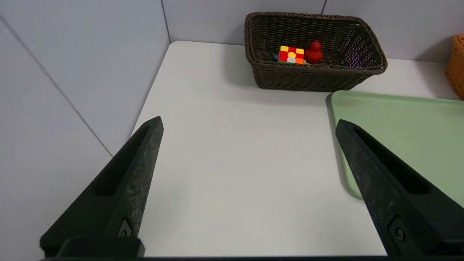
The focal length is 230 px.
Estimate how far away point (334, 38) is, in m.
0.604
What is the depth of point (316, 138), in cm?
48.5
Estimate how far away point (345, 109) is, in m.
0.529
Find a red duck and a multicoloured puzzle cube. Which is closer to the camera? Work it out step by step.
Red duck: at (313, 53), depth ≈ 58.8 cm
Multicoloured puzzle cube: at (290, 53), depth ≈ 53.1 cm
Depths: 53.1 < 58.8
Closer to the camera: multicoloured puzzle cube
